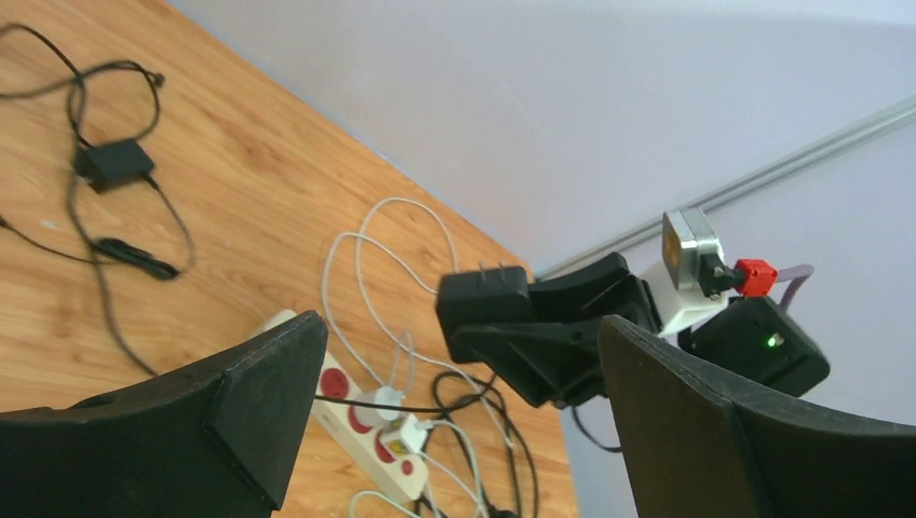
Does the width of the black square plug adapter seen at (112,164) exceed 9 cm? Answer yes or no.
no
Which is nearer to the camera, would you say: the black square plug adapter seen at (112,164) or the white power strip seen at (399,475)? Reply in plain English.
The black square plug adapter seen at (112,164) and the white power strip seen at (399,475) differ in depth, and the closer of them is the black square plug adapter.
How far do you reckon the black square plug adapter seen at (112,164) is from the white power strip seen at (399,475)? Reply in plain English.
In the real scene, the black square plug adapter seen at (112,164) and the white power strip seen at (399,475) are separated by 404 mm, point to point.
